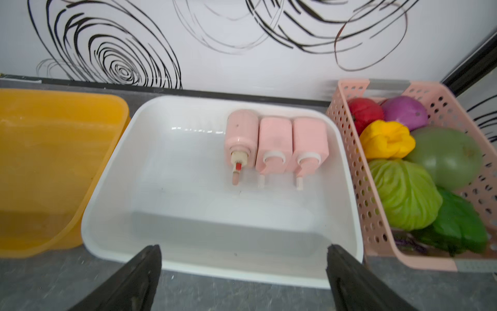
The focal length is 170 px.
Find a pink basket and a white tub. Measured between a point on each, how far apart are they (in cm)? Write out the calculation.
Pink basket: pixel (350, 150), depth: about 29.0 cm
White tub: pixel (129, 188), depth: about 28.4 cm
Offset in the image plane: about 37.1 cm
Depth offset = 29.0 - 28.4 = 0.6 cm
Distance = sqrt(offset in the image plane^2 + depth offset^2) = sqrt(37.1^2 + 0.6^2) = 37.1 cm
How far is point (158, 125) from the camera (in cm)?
33.8
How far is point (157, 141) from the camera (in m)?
0.342
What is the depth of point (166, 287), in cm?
24.5
